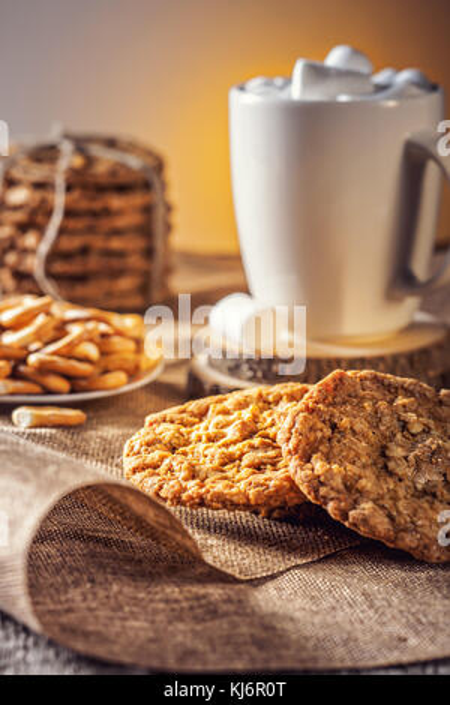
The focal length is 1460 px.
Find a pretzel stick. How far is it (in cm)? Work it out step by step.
Location: (47, 417)
Endpoints: (12, 417), (84, 417)
Size in pixels = 84 − 12 = 72 px
Physical size ≈ 3.0 cm
Distance from the camera = focal length × physical size ÷ size in pixels = 1460 × 3.0 ÷ 72 = 60.8 cm
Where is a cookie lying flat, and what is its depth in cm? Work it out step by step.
Location: (219, 453)
Endpoints: (123, 458), (281, 452)
Size in pixels = √((281 − 123)² + (458 − 452)²) = 158 px
Physical size ≈ 5.7 cm
Distance from the camera = focal length × physical size ÷ size in pixels = 1460 × 5.7 ÷ 158 = 52.7 cm
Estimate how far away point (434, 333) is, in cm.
63.5
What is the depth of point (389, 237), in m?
0.61
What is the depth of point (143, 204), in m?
0.78
